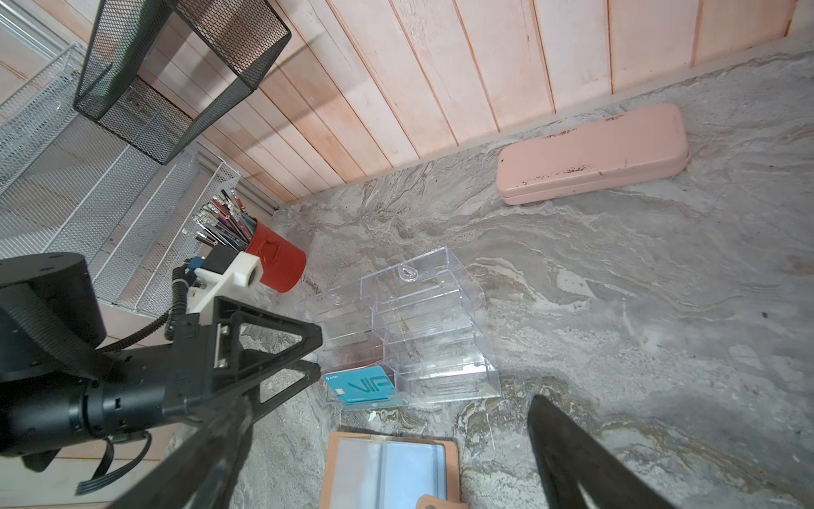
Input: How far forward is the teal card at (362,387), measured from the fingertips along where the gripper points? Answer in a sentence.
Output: Depth-wise, along the approach, the teal card at (362,387) lies in front of the fingers by 163 millimeters.
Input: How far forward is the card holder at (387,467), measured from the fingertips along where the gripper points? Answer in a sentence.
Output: Depth-wise, along the approach, the card holder at (387,467) lies in front of the fingers by 106 millimeters.
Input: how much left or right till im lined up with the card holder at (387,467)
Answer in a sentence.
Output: The TCP must translate sideways to align with the card holder at (387,467), by 5 millimeters left.
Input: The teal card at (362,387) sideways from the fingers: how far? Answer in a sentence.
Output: Compared with the fingertips, the teal card at (362,387) sits off to the side by 35 millimeters left.
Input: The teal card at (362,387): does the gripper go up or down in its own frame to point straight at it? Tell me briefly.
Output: Move the gripper down.
